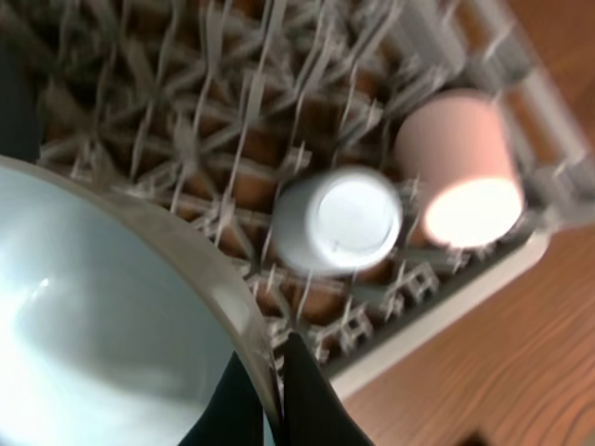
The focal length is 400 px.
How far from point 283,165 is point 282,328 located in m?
0.13

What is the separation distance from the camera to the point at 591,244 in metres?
0.39

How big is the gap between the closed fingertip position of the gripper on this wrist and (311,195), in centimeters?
14.2

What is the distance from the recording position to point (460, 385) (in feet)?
1.16

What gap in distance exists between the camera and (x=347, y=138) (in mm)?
306

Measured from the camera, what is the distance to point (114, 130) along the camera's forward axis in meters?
0.30

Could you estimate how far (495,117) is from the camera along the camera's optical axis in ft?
0.92

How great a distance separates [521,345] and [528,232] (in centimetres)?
10.5

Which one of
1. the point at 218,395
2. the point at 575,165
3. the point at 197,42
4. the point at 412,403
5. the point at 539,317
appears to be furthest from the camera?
the point at 539,317

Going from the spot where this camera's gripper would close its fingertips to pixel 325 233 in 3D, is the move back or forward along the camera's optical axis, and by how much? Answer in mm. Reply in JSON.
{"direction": "forward", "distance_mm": 129}

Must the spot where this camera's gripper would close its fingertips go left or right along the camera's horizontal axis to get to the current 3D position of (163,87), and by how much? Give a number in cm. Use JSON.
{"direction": "left", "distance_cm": 9.8}

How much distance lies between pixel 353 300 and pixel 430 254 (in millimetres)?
69

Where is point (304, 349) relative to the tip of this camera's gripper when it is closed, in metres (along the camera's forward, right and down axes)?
(-0.010, 0.007, -0.008)

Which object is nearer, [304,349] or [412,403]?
[304,349]

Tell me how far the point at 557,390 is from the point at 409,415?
0.14 meters

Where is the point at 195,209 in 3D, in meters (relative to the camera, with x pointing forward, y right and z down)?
(0.301, -0.078, -0.010)

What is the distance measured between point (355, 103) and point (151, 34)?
0.558ft

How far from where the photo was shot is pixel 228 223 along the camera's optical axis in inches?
12.06

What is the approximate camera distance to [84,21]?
0.29 m

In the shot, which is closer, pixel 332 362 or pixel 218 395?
pixel 218 395

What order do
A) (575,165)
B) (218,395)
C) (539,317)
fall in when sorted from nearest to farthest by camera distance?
(218,395) < (575,165) < (539,317)

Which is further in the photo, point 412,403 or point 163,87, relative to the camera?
point 412,403

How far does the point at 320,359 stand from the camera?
322 millimetres

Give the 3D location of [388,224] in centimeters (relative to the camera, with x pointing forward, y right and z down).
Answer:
(23.3, 5.2, 0.1)

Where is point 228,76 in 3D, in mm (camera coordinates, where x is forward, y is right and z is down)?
(314, -55, -116)

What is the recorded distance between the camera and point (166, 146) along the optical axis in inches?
11.87

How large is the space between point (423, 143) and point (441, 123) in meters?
0.02
